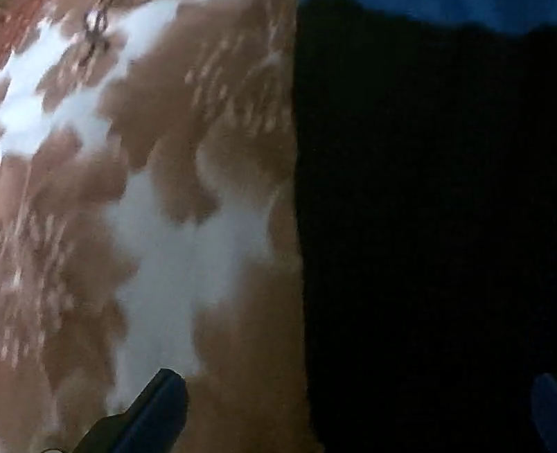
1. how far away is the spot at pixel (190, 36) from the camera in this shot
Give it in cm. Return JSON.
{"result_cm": 27.6}
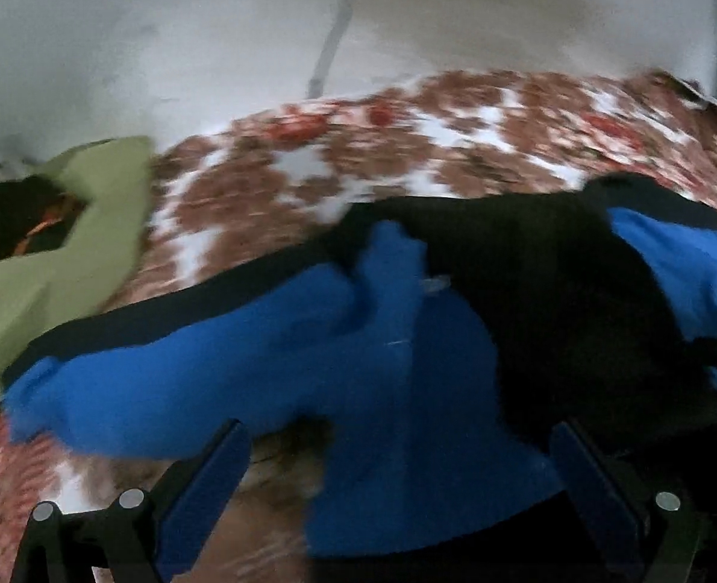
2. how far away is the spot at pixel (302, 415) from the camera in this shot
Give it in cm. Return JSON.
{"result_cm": 27.0}
